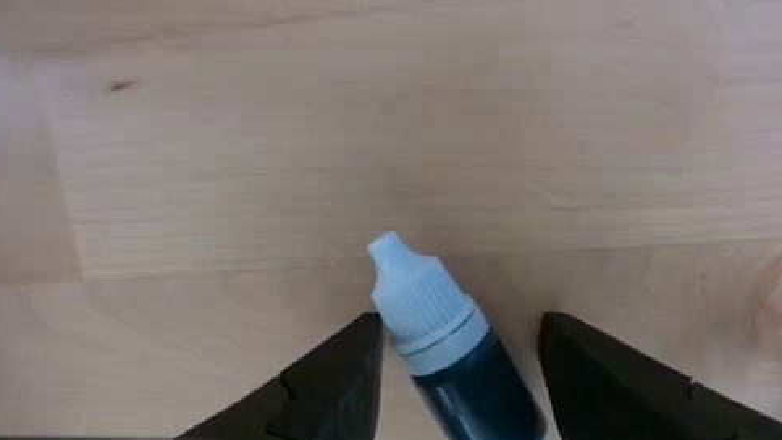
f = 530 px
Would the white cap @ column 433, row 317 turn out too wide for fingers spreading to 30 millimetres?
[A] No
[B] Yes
[A]

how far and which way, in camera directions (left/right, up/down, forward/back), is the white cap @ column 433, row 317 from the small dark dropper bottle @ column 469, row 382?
7 millimetres to the left, 12 millimetres up, 1 millimetre forward

